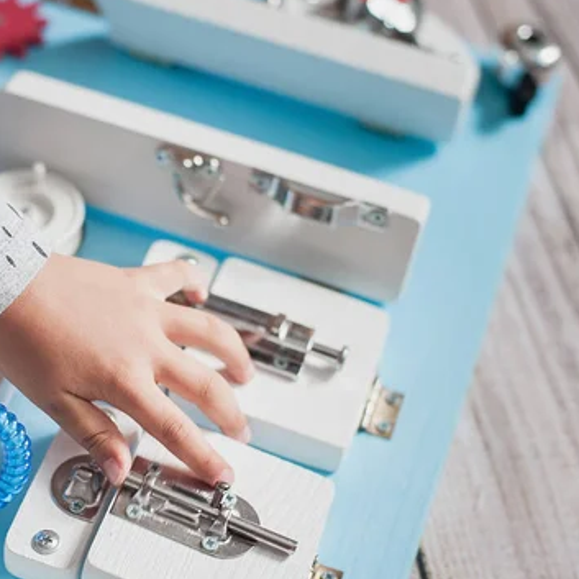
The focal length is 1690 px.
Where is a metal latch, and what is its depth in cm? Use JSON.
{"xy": [194, 512], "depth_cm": 62.8}
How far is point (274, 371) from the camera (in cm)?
68.1
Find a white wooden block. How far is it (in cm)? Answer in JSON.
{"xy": [151, 197], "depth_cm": 73.4}
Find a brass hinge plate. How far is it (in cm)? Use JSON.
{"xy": [381, 410], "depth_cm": 69.7}
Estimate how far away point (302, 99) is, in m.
0.814
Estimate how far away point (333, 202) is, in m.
0.697
